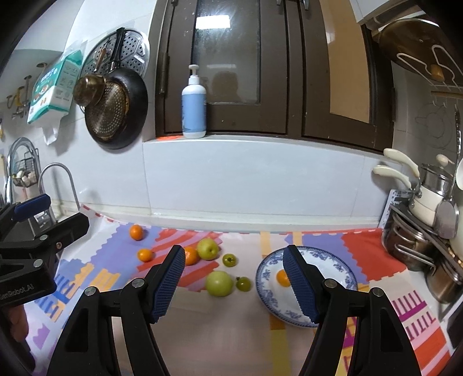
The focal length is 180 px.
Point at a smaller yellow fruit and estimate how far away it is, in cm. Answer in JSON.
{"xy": [282, 278], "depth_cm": 30.6}
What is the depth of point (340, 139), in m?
0.43
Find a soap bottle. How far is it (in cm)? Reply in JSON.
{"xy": [193, 94], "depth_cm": 34.9}
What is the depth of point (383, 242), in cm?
40.0
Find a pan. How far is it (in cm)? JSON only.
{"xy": [116, 114], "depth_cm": 32.2}
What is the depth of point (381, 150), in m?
0.42
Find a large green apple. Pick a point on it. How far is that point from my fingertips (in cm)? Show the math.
Where the fingertips would meet: at (235, 248), depth ~ 12.9 cm
Large green apple: at (208, 248), depth ~ 36.2 cm
Forward = object depth - fingertip depth = 36.2 - 12.9 = 23.3 cm
Right of the fingertips ~ -5.5 cm
Down from the fingertips ~ 6.7 cm
Distance = sqrt(forward**2 + right**2 + down**2) = sqrt(23.3**2 + (-5.5)**2 + 6.7**2) = 24.9 cm
